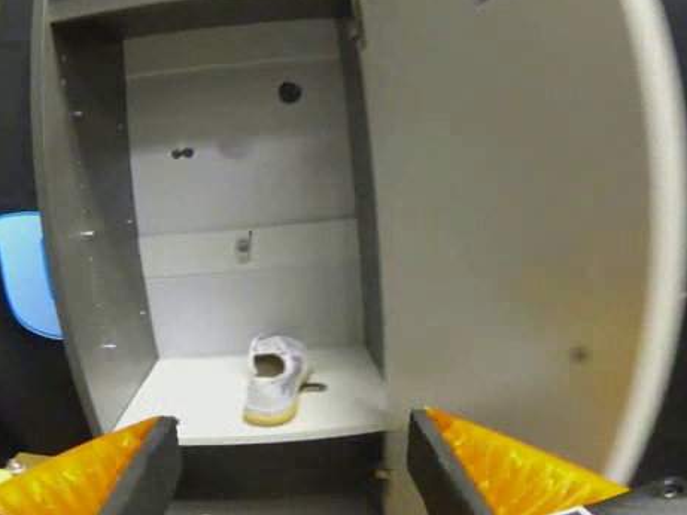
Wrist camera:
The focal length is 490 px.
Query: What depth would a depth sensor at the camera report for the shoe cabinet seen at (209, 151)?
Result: 28 inches, roughly.
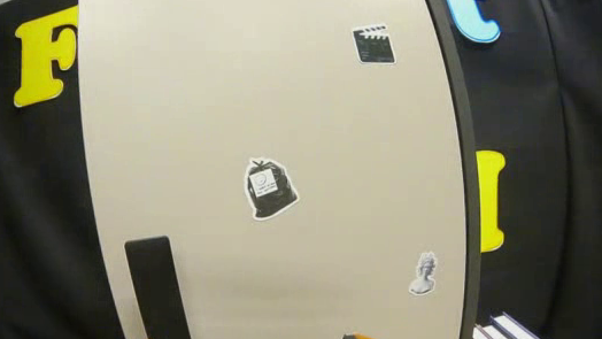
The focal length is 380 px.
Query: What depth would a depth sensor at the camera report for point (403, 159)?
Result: 13 inches, roughly.
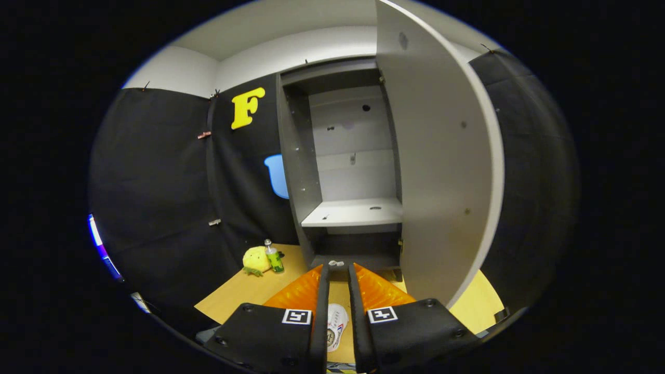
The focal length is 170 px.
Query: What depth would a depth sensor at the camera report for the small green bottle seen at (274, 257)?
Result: 27 inches, roughly.
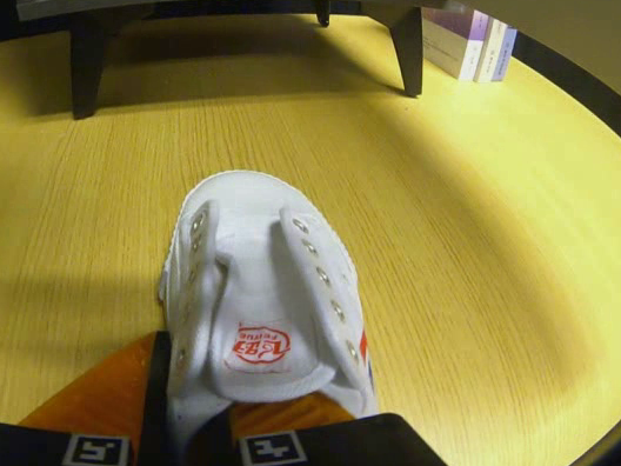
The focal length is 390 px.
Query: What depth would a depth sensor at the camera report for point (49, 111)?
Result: 12 inches, roughly.
